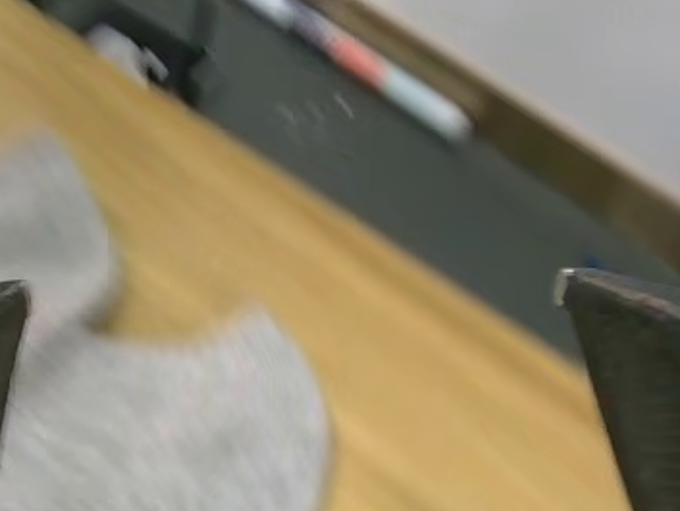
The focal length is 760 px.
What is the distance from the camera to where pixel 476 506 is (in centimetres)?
21.1

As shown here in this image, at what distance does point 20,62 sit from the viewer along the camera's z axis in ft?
0.914

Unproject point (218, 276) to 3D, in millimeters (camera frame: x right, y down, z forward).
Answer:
(-40, 7, 241)

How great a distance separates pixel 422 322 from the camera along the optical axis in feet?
0.796

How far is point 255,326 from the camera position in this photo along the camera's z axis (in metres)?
0.229

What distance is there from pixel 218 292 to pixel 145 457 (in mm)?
60

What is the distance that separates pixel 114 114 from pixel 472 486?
176 mm

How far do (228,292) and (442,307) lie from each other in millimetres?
68

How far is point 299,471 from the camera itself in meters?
0.205

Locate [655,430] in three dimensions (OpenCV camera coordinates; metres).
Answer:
(0.034, 0.019, 0.088)

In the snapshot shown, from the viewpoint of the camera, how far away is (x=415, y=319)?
0.797 feet

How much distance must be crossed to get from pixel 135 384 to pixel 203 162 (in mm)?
89

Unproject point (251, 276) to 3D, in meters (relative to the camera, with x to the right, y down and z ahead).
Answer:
(-0.029, 0.007, 0.243)

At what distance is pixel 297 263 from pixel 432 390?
5.8cm

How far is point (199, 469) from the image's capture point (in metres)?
0.198

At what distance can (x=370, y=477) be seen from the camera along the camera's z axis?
0.694ft

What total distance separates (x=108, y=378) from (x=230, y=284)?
0.050 meters

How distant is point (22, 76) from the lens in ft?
0.903
